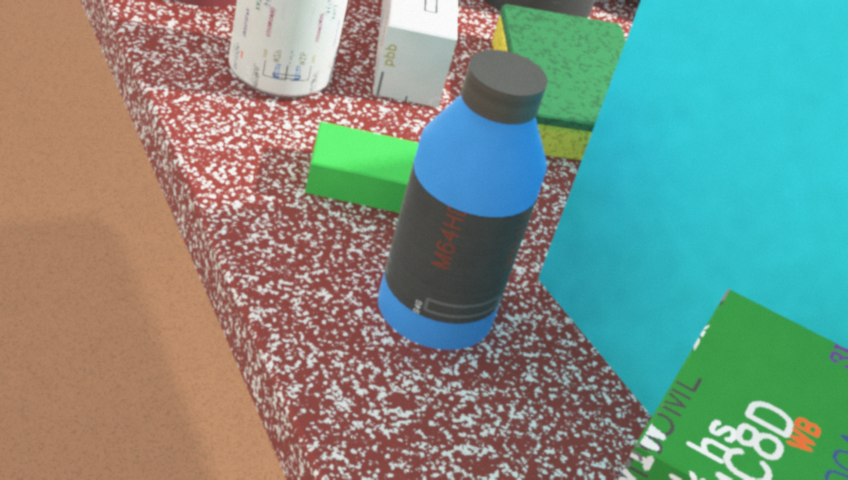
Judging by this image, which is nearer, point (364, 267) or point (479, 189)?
point (479, 189)

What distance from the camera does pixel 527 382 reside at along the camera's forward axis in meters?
0.526

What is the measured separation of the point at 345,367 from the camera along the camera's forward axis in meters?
0.509

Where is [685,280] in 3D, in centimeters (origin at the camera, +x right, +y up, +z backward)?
(10.1, -1.6, -49.5)

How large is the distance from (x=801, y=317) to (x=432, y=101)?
271 mm

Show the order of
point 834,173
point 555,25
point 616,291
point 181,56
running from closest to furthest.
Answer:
point 834,173, point 616,291, point 181,56, point 555,25

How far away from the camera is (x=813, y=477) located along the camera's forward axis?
0.321 metres

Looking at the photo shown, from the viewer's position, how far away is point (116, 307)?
1.670 m

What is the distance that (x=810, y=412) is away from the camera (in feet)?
1.115

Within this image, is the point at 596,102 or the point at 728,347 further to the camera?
the point at 596,102

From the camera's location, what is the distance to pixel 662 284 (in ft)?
1.664

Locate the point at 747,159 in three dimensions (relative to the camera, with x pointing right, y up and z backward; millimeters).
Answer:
(115, 29, -457)

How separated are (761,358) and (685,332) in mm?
148

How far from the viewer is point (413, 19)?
647 millimetres

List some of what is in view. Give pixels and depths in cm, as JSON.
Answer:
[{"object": "block", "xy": [360, 167], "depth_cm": 58.3}]

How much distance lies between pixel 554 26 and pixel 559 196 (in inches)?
4.96

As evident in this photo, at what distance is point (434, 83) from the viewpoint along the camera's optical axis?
65.9 centimetres

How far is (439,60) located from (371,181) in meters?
0.099
